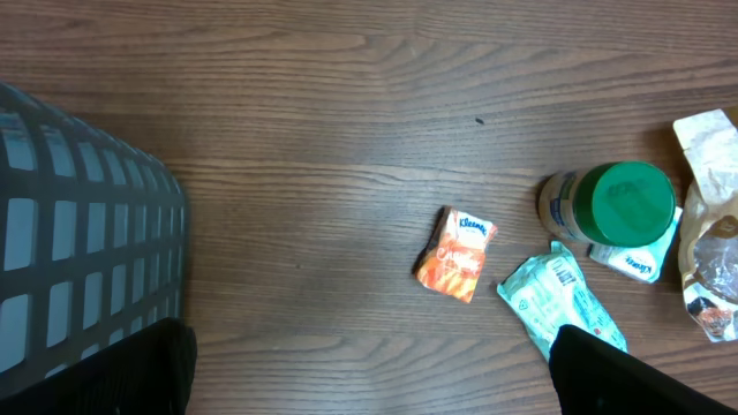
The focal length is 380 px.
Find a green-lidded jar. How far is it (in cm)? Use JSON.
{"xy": [608, 202], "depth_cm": 27.7}
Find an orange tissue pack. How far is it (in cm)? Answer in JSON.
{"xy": [450, 270], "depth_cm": 32.8}
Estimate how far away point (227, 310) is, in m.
0.351
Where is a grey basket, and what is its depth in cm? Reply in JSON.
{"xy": [96, 209], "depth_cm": 19.3}
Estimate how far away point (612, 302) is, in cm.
36.5
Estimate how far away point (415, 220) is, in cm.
35.7
